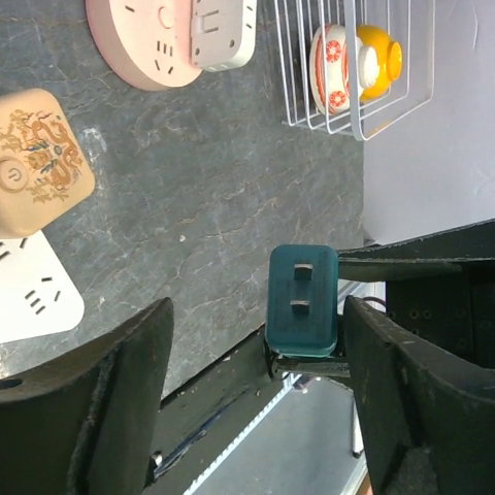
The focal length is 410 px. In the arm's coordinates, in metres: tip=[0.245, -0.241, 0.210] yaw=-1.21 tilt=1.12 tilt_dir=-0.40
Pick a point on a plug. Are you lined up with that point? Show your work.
Plug: pixel (302, 299)
Where the gripper would land if lowered straight down: (34, 254)
Error right in the image ≈ 0.012 m
Error up in the image ≈ -0.001 m
Image right, in the arm's axes = (cos(yaw), sin(yaw)) = (cos(-1.21), sin(-1.21)) = (0.353, -0.936)
Image up, in the arm's axes = (-sin(yaw), cos(yaw)) = (0.936, 0.353)
Move = error right × image right + error up × image up = 0.012 × (0.353, -0.936) + (-0.001) × (0.936, 0.353) = (0.003, -0.012) m
Target = tip + move = (0.245, -0.241) + (0.003, -0.012) = (0.248, -0.253) m
Distance to move = √(0.003² + (-0.012)²) = 0.012 m
Lined up (within 0.02 m)? 0.012 < 0.02, so yes
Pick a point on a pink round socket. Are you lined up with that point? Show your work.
Pink round socket: pixel (147, 41)
Where the gripper would land if lowered straight down: (34, 254)
Error right in the image ≈ 0.095 m
Error up in the image ≈ 0.146 m
Image right, in the arm's axes = (cos(yaw), sin(yaw)) = (cos(-1.21), sin(-1.21)) = (0.353, -0.936)
Image up, in the arm's axes = (-sin(yaw), cos(yaw)) = (0.936, 0.353)
Move = error right × image right + error up × image up = 0.095 × (0.353, -0.936) + 0.146 × (0.936, 0.353) = (0.170, -0.037) m
Target = tip + move = (0.245, -0.241) + (0.170, -0.037) = (0.415, -0.278) m
Distance to move = √(0.170² + (-0.037)²) = 0.174 m
Lined up (within 0.02 m)? 0.174 ≥ 0.02, so no
